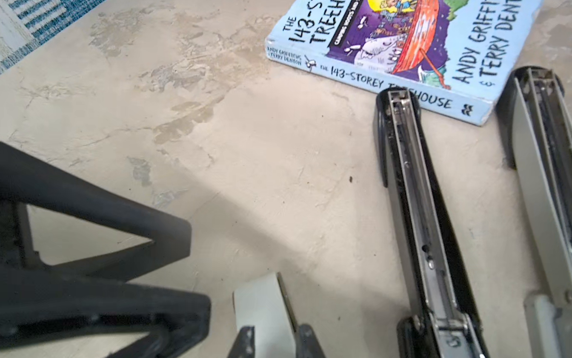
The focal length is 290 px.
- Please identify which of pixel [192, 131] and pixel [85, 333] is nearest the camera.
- pixel [85, 333]
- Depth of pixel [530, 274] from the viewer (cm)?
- 15.2 centimetres
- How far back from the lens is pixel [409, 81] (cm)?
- 21.5 centimetres
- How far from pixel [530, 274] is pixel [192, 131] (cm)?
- 24.6 centimetres
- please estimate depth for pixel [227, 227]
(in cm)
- 19.3 centimetres
